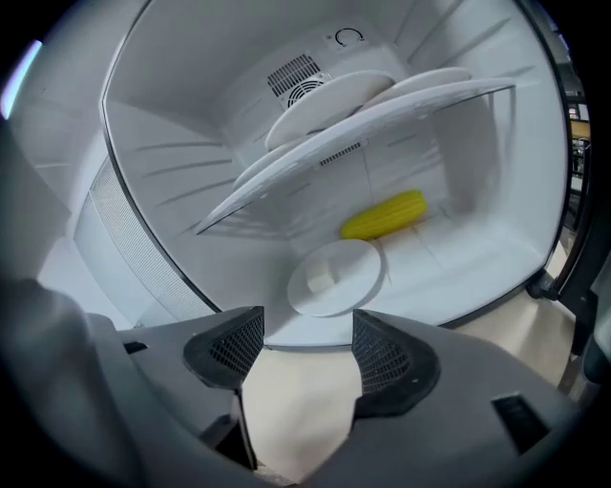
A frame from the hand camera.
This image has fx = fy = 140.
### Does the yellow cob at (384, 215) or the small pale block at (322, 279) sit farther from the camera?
the yellow cob

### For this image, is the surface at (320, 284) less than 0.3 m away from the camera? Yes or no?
yes

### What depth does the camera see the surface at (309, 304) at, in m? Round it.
0.19 m

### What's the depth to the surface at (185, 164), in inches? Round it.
6 in

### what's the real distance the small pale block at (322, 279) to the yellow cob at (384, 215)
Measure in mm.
147 mm

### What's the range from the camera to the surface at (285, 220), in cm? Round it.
30 cm

